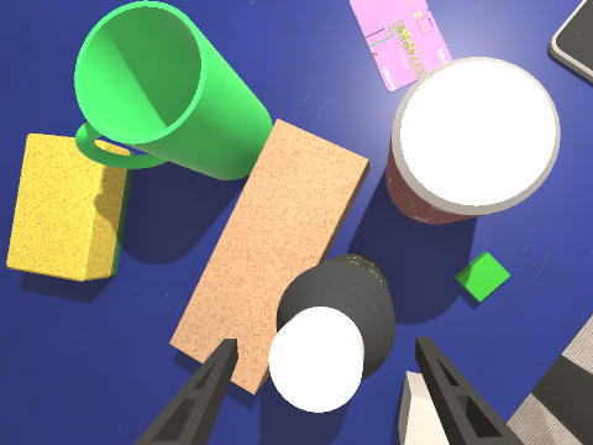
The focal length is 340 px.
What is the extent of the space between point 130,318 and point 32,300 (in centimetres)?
10.0

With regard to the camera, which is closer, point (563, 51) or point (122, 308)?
point (563, 51)

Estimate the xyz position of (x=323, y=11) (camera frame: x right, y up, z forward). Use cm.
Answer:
(2.3, 17.5, 27.8)

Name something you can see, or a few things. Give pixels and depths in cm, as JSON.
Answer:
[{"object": "card", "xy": [400, 38], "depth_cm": 26.1}, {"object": "block", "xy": [482, 276], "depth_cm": 22.9}, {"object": "bottle", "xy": [329, 338], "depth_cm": 10.5}, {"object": "box", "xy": [269, 246], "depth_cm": 24.4}, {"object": "mug", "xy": [156, 87], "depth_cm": 24.7}, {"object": "sponge", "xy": [68, 210], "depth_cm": 28.2}]

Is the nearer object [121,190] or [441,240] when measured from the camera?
[441,240]

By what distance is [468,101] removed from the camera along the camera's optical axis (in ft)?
0.478

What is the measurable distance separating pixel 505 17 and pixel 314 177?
193 millimetres

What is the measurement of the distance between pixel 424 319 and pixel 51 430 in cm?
34.1

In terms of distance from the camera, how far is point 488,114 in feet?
0.470

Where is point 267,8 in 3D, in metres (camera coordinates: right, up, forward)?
(-0.024, 0.183, 0.290)

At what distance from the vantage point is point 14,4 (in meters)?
0.352

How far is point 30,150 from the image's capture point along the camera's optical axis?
0.963 ft

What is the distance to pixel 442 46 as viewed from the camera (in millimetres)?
253

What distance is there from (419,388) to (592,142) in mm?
215

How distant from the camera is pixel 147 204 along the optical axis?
0.308 metres

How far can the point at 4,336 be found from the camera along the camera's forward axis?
33.6cm

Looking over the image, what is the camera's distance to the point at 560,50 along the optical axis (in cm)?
22.6
